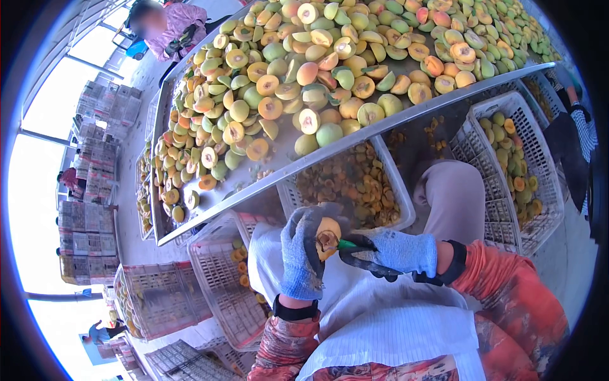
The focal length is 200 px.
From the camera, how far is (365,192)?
635 millimetres

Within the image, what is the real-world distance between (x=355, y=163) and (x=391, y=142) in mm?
244

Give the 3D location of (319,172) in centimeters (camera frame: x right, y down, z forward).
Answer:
(4.8, -8.5, 71.4)

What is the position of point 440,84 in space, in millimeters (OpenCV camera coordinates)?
(316, -262, 325)

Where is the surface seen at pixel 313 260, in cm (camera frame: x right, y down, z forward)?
(0.8, 8.3, 24.1)

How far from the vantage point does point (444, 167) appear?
347 millimetres

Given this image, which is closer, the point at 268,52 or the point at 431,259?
the point at 431,259

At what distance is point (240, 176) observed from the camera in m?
0.53

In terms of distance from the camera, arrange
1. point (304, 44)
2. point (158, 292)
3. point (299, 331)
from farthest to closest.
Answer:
point (158, 292)
point (304, 44)
point (299, 331)

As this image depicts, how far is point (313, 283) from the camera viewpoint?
242 millimetres

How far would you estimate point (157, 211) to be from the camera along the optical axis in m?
0.67

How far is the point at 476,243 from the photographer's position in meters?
0.20

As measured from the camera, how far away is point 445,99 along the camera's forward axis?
30.6 centimetres

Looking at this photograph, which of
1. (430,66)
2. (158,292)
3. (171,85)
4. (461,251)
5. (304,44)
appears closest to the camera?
(461,251)

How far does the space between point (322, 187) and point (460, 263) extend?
1.783ft

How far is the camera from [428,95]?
1.121 ft

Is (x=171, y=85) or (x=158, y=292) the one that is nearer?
(x=158, y=292)

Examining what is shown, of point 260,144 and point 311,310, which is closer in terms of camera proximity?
point 311,310

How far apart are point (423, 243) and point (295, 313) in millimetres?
198

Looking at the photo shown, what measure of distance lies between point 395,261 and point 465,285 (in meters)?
0.12

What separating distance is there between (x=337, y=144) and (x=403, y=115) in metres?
0.15

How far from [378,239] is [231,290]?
83.3cm

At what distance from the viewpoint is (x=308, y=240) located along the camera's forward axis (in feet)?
0.78
